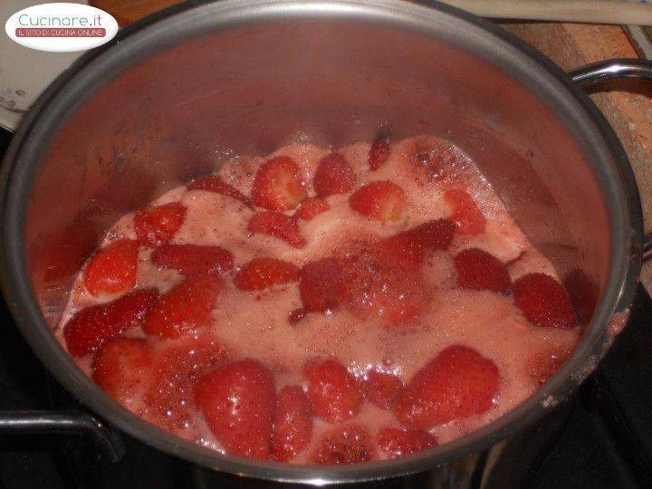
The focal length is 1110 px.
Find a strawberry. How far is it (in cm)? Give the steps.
Position in the image: (449, 388)
Edge pixels: (397, 417), (494, 364)
Span in the image = √((494 − 397)² + (417 − 364)²) = 111 px
True span ≈ 3.7 cm
Depth = focal length × true span / span in the image = 1110 × 3.7 / 111 = 37.0 cm
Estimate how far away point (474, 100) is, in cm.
40.9
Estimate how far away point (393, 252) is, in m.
0.416
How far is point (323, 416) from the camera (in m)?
0.373
